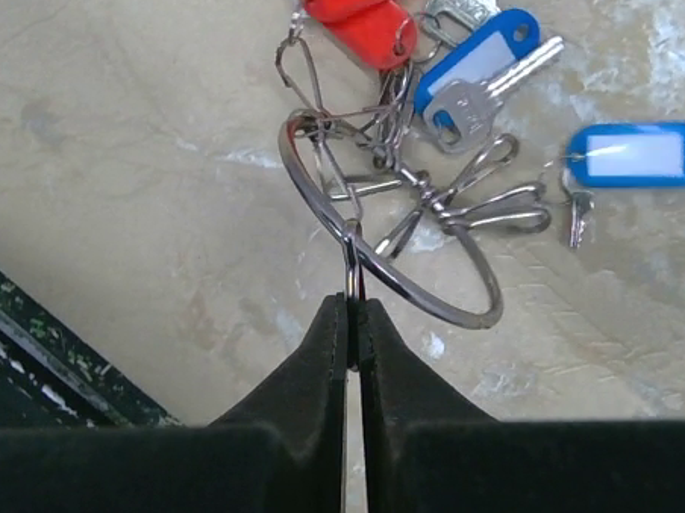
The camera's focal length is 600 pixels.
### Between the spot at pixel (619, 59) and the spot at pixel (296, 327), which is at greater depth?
spot at pixel (296, 327)

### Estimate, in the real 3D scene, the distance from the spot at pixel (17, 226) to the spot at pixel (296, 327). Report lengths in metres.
0.131

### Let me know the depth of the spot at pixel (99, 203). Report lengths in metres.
0.250

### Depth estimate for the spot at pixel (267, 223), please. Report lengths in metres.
0.238

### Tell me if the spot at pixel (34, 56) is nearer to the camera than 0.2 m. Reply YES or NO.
NO

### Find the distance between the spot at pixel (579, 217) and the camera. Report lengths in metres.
0.213

